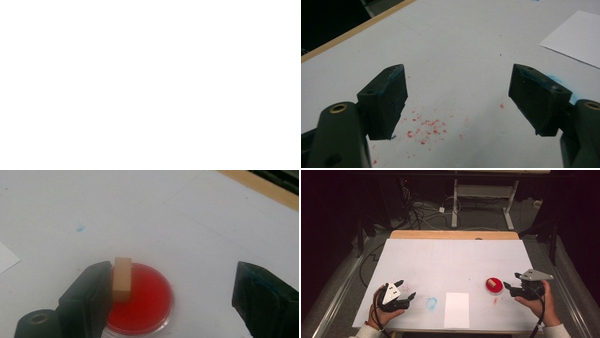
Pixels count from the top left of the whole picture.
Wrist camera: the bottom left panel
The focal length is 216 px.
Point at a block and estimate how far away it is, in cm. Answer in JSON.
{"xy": [122, 279], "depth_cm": 18.3}
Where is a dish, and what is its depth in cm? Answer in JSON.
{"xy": [147, 300], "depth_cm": 20.1}
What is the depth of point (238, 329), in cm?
21.6
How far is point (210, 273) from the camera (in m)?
0.252
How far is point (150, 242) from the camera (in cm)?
26.4
